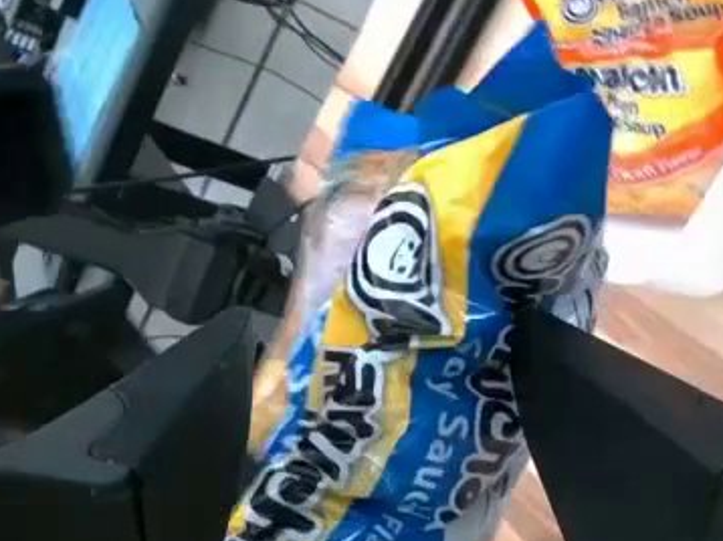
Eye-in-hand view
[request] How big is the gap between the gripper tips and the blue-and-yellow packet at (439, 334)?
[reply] 0.6 in
